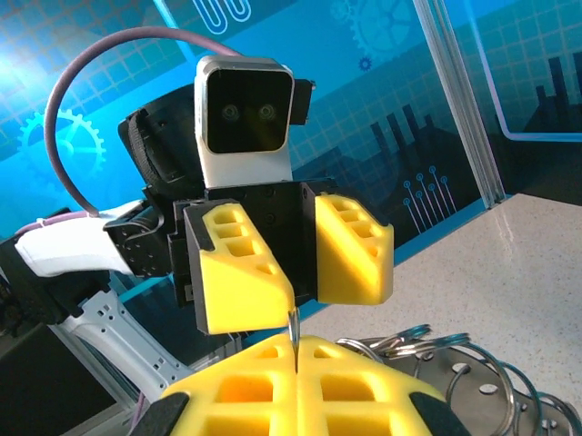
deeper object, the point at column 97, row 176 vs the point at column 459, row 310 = point at column 97, row 176
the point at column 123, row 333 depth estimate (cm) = 46.8
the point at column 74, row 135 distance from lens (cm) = 69.8
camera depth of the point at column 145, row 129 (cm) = 23.3
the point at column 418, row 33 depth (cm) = 78.5
